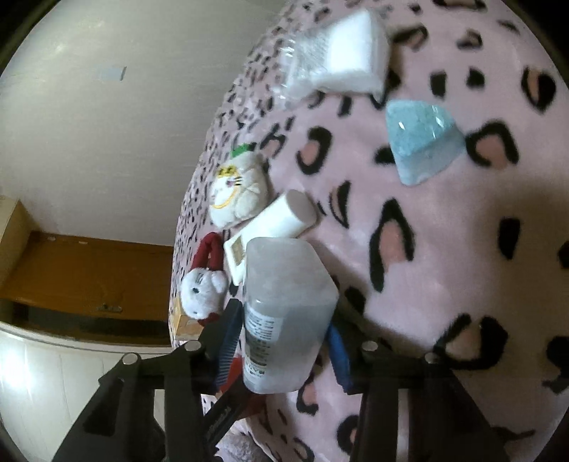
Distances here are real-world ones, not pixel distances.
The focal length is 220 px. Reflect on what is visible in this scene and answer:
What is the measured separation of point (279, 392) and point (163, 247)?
6.567 feet

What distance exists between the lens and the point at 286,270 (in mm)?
98

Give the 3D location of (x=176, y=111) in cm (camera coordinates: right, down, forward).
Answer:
(-55.3, -72.5, 92.2)

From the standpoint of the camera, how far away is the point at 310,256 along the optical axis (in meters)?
0.11

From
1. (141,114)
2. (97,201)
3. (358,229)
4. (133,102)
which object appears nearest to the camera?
(358,229)

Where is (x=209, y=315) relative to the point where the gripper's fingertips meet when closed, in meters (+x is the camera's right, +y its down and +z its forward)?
(-0.080, 0.041, 0.101)

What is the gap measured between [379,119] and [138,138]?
1.34 meters

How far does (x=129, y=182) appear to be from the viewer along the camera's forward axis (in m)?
1.17

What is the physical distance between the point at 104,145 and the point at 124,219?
0.68 metres

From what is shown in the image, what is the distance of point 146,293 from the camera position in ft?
4.51

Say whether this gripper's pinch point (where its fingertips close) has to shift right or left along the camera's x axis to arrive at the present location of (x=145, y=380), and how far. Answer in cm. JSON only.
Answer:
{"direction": "left", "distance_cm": 5.1}

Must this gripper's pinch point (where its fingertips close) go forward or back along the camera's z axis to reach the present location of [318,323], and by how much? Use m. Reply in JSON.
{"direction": "back", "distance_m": 0.044}

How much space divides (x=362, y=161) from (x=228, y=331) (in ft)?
0.35

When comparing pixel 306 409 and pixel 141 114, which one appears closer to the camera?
pixel 306 409

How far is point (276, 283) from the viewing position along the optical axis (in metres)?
0.09

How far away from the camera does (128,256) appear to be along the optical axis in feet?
4.97

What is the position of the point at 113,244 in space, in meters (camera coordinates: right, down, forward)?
(-1.435, -0.017, 1.504)

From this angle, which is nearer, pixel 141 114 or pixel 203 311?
pixel 203 311

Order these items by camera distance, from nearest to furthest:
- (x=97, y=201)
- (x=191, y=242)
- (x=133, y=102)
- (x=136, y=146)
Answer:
1. (x=191, y=242)
2. (x=133, y=102)
3. (x=136, y=146)
4. (x=97, y=201)

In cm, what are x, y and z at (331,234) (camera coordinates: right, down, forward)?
(2.9, -0.7, 12.2)

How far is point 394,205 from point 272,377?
0.344 ft

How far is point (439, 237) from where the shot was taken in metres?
0.07

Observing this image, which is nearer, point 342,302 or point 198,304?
point 342,302

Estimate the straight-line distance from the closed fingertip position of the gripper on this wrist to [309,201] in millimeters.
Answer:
67

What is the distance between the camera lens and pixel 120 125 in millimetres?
841

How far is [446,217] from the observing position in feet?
0.22

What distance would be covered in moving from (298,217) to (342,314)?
0.198 feet
